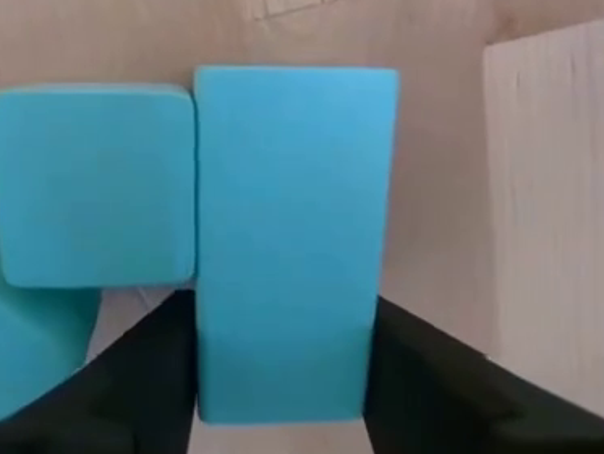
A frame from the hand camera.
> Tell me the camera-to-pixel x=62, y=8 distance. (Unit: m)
approx. 0.089 metres
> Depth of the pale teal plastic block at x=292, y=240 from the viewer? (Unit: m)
approx. 0.084 metres
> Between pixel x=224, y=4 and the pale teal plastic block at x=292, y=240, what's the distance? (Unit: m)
approx. 0.047 metres
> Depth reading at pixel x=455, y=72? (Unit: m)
approx. 0.112 metres
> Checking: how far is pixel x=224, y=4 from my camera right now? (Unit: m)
approx. 0.097 metres
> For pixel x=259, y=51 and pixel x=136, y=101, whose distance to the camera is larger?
pixel x=259, y=51
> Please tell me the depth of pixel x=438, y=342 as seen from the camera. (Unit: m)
approx. 0.083 metres
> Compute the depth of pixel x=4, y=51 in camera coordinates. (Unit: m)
approx. 0.089 metres
